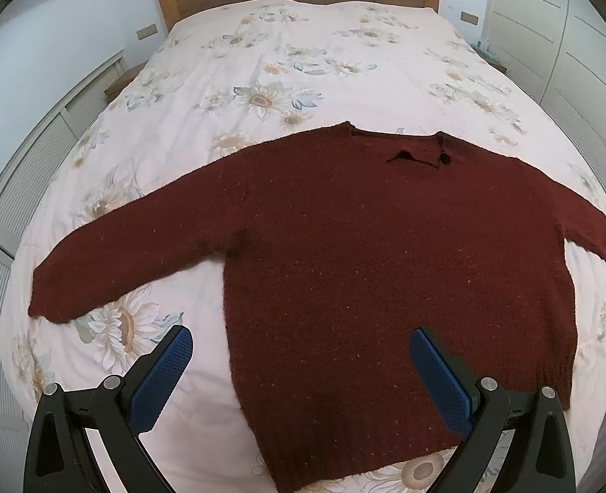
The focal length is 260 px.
Find how much deeper the pale floral cover @ (297, 54) is than the dark red knitted sweater @ (381, 263) in this image.
Close to 366mm.
Find how much deeper pixel (155, 89) is than pixel (307, 376) in this image.
Close to 391mm.
Find how much deeper pixel (154, 147) is than pixel (424, 194) in this image.
Close to 106mm.
Find how much deeper pixel (237, 89) is than pixel (448, 276) in this image.
Close to 259mm.
Need depth of pixel (431, 296) from the camera.
249mm or so.
